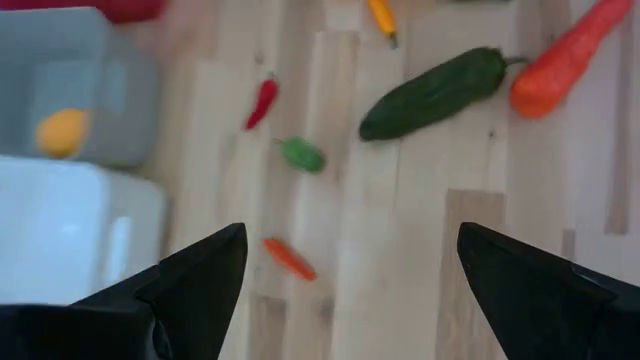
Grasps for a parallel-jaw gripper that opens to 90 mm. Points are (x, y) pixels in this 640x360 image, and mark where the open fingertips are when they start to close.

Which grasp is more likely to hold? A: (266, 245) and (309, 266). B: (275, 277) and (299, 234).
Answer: B

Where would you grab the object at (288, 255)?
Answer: [[279, 273], [300, 243]]

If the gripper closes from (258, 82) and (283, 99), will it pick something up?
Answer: Yes

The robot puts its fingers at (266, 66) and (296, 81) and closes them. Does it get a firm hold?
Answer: No

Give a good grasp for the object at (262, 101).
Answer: [[252, 85], [282, 105]]

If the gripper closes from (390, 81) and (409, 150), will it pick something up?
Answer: Yes

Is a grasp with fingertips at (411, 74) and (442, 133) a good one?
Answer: Yes

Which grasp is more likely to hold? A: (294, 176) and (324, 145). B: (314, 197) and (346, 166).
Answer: A

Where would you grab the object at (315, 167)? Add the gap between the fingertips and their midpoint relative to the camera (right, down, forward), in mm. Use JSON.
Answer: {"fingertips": [[290, 175], [320, 139]], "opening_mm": 44, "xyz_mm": [-17, -24, 303]}

